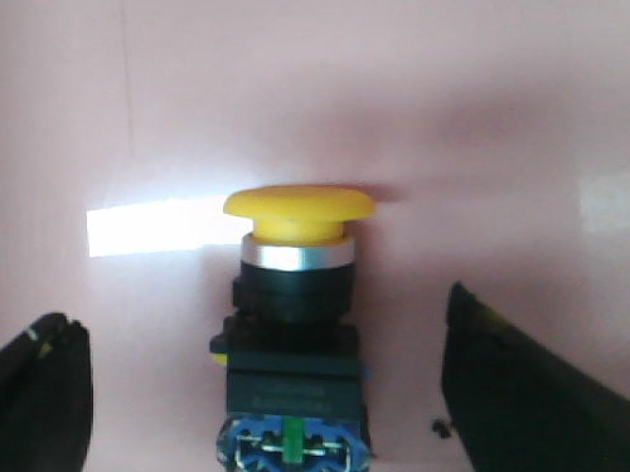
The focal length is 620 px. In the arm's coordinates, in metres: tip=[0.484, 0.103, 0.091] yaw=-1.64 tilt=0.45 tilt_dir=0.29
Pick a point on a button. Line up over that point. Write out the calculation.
Button: pixel (292, 337)
Spot straight below the gripper: (290, 322)
Offset right in the image ~ 0.000 m
Offset up in the image ~ -0.004 m
Image right, in the arm's axes = (cos(yaw), sin(yaw)) = (cos(-1.64), sin(-1.64)) = (-0.069, -0.998)
Image up, in the arm's axes = (-sin(yaw), cos(yaw)) = (0.998, -0.069)
Move = offset right * image right + offset up * image up = 0.000 * (-0.069, -0.998) + (-0.004) * (0.998, -0.069) = (-0.004, 0.000) m
Goal = tip + move = (0.484, 0.103) + (-0.004, 0.000) = (0.480, 0.103) m
Distance to move = sqrt((-0.004)**2 + 0.000**2) = 0.004 m
Already lined up (within 0.02 m)? 0.004 < 0.02, so yes
